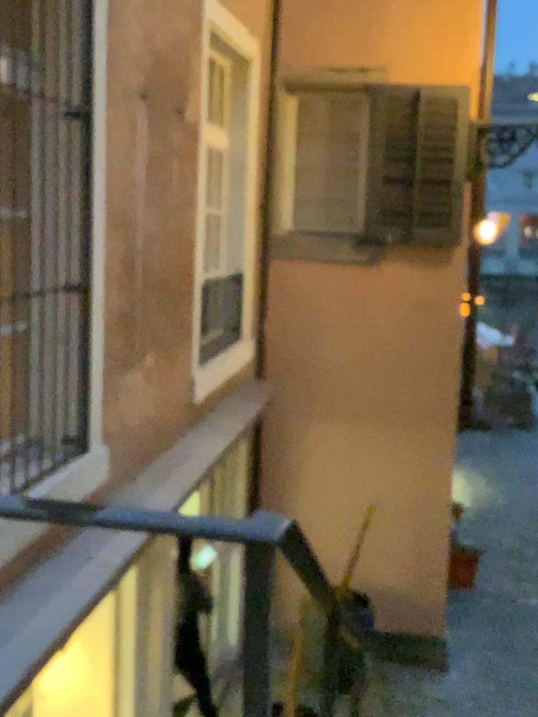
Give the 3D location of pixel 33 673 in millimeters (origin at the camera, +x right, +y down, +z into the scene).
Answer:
(-703, 940, 2855)

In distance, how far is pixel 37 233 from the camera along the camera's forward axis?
3392 mm

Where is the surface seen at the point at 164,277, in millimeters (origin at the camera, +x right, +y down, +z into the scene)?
(-550, -429, 4942)

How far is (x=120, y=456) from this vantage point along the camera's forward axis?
4.49 meters

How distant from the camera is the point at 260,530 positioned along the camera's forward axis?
3.89 feet

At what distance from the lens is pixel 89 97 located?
12.4 feet

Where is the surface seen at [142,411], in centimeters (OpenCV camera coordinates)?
(-64, 27, 475)

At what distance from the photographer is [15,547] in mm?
3394

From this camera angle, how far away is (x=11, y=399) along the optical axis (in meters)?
3.28

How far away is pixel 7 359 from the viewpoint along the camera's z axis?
3223 millimetres

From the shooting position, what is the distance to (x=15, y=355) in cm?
327

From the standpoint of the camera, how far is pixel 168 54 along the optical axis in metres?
4.76
